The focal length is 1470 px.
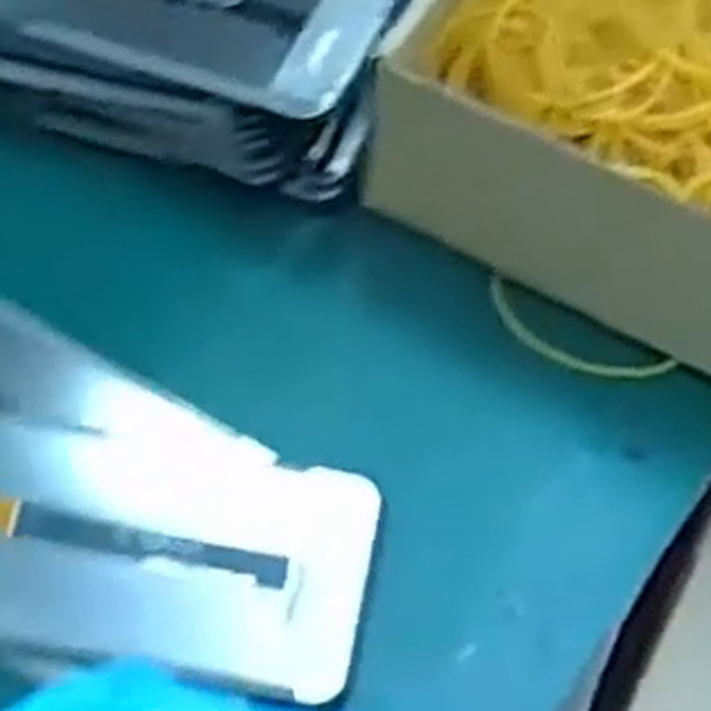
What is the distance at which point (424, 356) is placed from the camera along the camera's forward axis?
19.27 inches

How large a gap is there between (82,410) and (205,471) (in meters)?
0.047

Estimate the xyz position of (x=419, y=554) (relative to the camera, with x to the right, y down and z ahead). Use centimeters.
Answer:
(1.9, 6.1, 44.9)

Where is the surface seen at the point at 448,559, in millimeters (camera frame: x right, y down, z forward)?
(28, 62, 450)

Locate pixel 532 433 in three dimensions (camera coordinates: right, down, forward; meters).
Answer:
(0.056, 0.025, 0.472)

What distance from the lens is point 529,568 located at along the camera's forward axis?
44.8 centimetres

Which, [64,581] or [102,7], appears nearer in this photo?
[64,581]

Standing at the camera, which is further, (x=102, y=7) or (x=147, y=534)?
(x=102, y=7)

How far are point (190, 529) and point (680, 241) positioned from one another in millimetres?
169

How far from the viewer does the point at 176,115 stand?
0.504 m

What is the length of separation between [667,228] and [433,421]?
3.70 inches

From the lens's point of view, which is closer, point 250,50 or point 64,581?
point 64,581

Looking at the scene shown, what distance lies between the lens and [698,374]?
49.0 cm

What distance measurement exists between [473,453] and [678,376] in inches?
2.91

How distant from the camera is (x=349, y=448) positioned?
1.532 feet

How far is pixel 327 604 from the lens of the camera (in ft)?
1.407

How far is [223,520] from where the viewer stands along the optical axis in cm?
44.2

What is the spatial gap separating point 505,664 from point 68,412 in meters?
0.157

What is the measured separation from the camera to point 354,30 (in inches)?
19.77

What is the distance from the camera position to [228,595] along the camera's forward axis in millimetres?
428

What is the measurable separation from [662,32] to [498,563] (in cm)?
16.9
